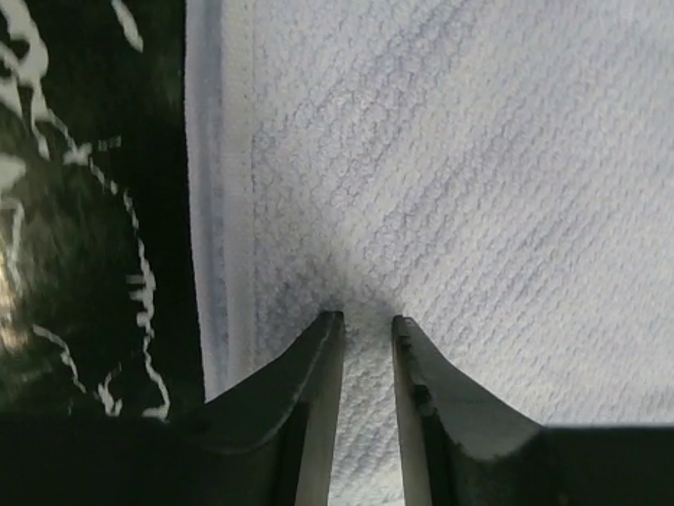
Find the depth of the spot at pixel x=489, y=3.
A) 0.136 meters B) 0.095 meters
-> A
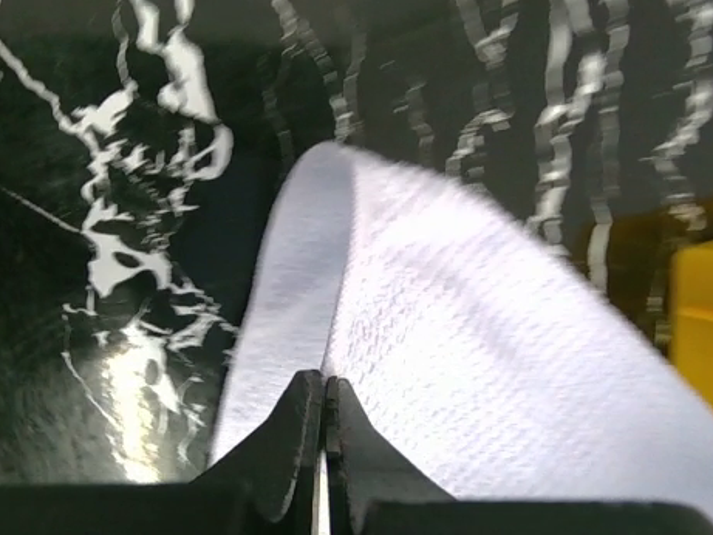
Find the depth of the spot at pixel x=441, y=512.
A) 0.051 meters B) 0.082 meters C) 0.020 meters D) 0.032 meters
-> D
